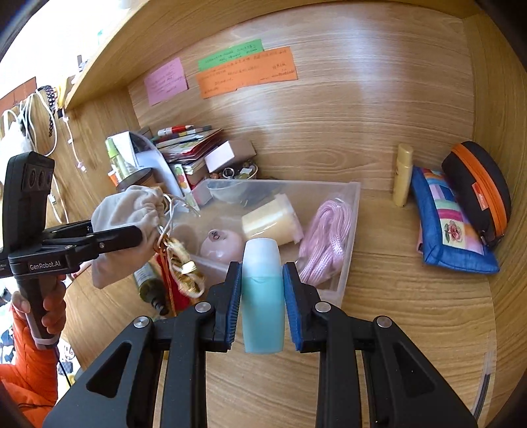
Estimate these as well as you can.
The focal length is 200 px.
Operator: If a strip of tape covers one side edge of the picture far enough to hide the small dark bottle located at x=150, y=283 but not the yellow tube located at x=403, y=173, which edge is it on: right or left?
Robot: left
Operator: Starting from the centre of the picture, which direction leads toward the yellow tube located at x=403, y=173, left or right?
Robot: right
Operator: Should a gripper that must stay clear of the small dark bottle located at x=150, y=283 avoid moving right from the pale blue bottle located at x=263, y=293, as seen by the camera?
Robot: no
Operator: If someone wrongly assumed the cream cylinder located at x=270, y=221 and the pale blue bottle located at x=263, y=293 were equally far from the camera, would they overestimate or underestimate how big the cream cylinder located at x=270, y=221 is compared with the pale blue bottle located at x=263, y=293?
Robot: underestimate
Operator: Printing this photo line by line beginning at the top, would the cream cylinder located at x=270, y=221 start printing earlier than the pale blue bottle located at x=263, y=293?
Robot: yes
